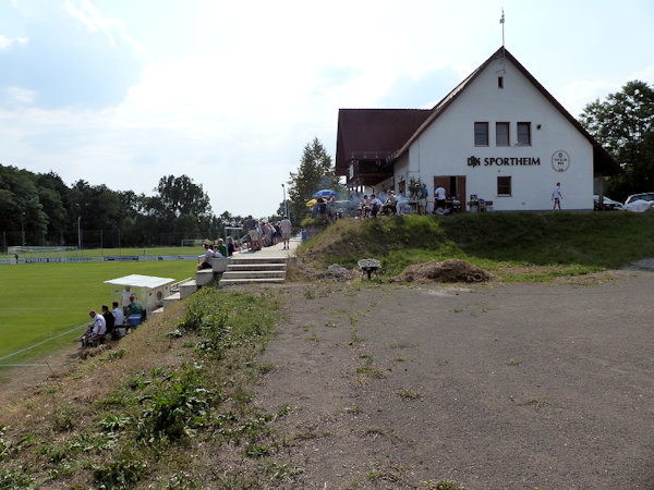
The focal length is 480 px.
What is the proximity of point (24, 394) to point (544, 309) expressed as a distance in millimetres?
10954

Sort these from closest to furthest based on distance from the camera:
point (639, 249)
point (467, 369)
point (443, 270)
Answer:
1. point (467, 369)
2. point (443, 270)
3. point (639, 249)

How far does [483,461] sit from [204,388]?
3400 mm

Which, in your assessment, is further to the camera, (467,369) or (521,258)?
(521,258)

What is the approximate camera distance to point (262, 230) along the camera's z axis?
2558cm

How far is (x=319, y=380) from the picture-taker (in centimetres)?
643

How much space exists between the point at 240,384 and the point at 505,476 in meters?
3.47

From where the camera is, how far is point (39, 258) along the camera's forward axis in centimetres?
5422

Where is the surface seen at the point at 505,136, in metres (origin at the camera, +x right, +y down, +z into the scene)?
(10.25, -6.24, 27.56)

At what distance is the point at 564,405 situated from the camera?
209 inches

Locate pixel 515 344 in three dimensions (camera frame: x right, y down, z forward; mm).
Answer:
(3126, 1658, 7969)

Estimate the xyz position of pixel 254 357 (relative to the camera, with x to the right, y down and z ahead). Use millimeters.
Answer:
(-1132, 1761, 7484)

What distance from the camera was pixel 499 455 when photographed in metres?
4.28

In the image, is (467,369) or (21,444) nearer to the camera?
(21,444)

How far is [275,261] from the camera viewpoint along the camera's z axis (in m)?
17.3

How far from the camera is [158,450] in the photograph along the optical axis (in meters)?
4.57

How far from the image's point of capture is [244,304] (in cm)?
1192

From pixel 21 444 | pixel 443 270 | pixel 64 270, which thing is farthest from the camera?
pixel 64 270

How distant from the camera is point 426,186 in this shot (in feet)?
88.6

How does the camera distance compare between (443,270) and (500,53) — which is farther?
(500,53)

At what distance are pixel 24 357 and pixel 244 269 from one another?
6.88 meters

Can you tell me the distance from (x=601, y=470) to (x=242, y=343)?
569 cm

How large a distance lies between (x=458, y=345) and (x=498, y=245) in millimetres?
14419
